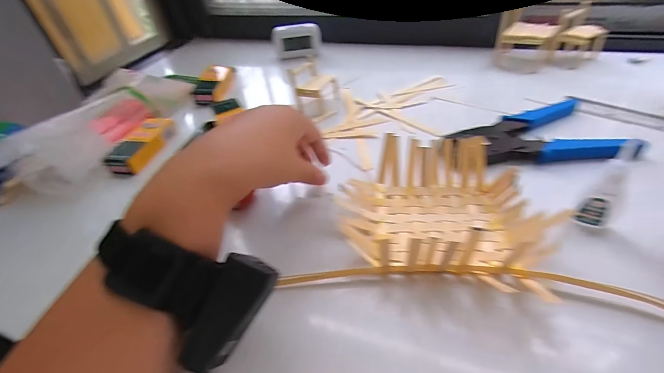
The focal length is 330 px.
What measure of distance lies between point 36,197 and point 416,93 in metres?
0.508

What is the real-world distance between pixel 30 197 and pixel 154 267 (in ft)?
1.093

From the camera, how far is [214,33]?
2.574ft

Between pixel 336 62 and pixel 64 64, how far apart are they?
0.451 meters

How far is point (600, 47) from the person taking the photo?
488mm

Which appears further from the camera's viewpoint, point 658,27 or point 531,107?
point 658,27

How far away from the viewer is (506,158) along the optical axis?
349mm

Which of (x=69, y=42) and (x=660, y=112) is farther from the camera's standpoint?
(x=69, y=42)

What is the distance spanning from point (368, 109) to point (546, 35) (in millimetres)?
280

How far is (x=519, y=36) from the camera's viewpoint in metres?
0.476

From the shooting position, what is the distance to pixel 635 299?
21.9cm

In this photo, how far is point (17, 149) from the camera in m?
0.346

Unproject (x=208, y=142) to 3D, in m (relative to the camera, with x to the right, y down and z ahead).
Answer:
(-0.081, -0.029, 0.212)

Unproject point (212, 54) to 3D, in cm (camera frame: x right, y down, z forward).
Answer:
(-29.1, -32.2, 79.3)

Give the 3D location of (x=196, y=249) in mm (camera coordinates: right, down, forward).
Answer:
(-84, 39, 201)

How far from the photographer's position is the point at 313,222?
32.4cm

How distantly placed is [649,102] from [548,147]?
184 mm

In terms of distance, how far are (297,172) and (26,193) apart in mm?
348

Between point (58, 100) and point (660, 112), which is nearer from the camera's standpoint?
point (660, 112)

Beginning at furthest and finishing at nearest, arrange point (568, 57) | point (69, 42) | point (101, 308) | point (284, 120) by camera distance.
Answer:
point (69, 42) > point (568, 57) > point (284, 120) > point (101, 308)

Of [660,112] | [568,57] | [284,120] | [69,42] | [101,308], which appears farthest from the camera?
[69,42]

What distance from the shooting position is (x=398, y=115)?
1.440 ft

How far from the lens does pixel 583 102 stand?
0.413 m
